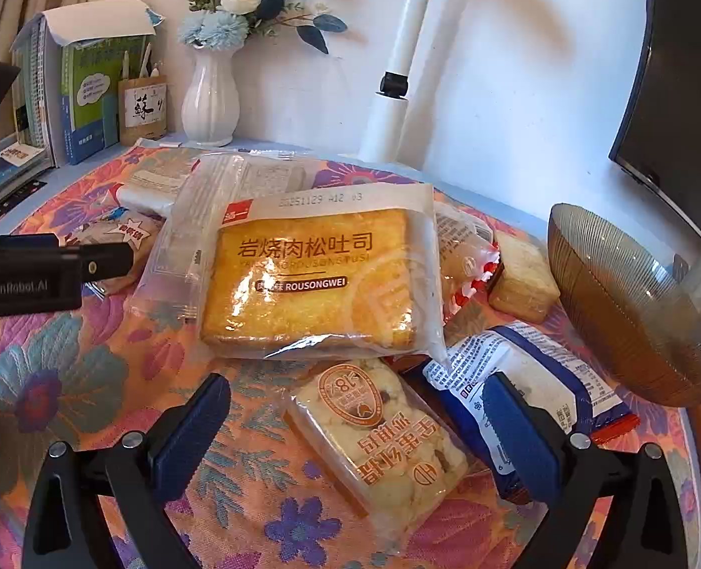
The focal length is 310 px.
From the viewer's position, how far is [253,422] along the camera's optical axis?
0.134 m

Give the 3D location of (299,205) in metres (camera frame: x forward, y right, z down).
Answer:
(0.156, -0.027, -0.041)

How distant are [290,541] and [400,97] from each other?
1.408ft

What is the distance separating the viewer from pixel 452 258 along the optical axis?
0.174 metres

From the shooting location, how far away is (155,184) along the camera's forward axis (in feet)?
0.770

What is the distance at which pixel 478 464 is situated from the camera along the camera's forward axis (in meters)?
0.133

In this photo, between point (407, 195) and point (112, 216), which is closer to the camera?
point (407, 195)

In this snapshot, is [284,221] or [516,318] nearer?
[284,221]

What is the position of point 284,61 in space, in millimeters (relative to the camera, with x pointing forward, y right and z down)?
(372, -101, -342)

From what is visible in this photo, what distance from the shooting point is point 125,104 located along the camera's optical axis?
349 mm

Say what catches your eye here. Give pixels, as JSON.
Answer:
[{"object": "clear wrapped pack", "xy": [193, 240]}]

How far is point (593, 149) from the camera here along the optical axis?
0.342 metres

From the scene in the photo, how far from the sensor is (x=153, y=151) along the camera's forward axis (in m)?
0.344

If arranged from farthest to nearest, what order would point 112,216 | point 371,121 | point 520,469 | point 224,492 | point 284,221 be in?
point 371,121 → point 112,216 → point 284,221 → point 224,492 → point 520,469

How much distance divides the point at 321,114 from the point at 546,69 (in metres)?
0.354

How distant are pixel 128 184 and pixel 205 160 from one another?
0.362 feet

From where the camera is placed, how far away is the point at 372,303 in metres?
0.130

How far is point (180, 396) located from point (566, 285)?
0.903 ft
